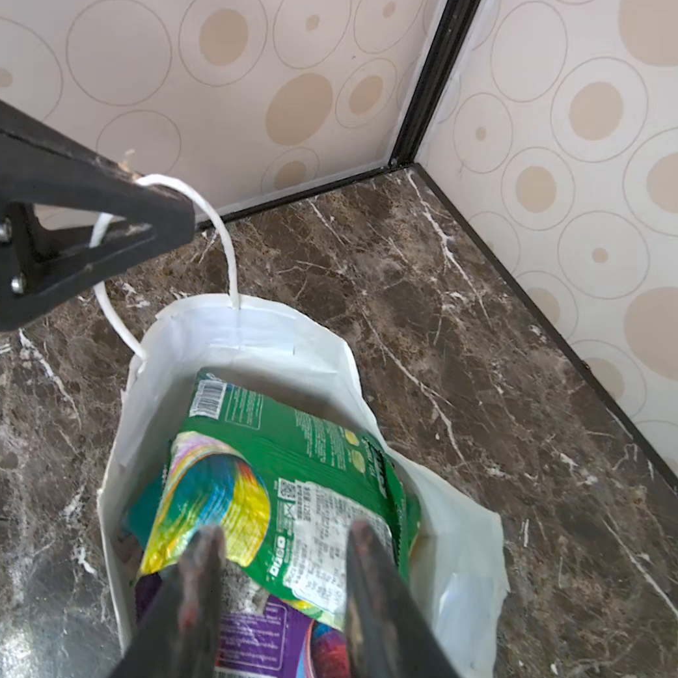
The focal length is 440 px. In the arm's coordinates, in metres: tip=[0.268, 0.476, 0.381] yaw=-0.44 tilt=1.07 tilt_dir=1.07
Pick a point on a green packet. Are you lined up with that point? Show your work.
Green packet: pixel (272, 473)
Going straight down, the gripper lands at: (248, 584)
Gap right in the picture ≈ 0.011 m
Gap up in the picture ≈ 0.048 m
Picture right, in the arm's axes = (cos(yaw), sin(yaw)) = (cos(-0.44), sin(-0.44)) = (0.905, -0.426)
Picture up, in the arm's axes = (-sin(yaw), cos(yaw)) = (0.426, 0.905)
Move = gap right × picture right + gap up × picture up = 0.011 × (0.905, -0.426) + 0.048 × (0.426, 0.905) = (0.030, 0.039) m
New position = tip + move = (0.268, 0.476) + (0.030, 0.039) = (0.298, 0.515) m
Length of the move = √(0.030² + 0.039²) = 0.049 m
Lined up (within 0.02 m)? 0.049 ≥ 0.02, so no
